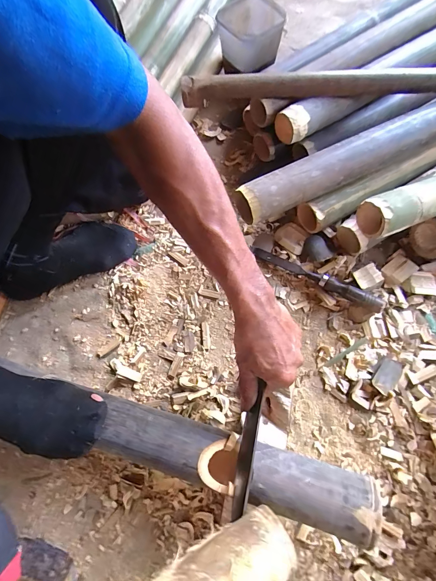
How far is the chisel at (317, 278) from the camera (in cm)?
51.8
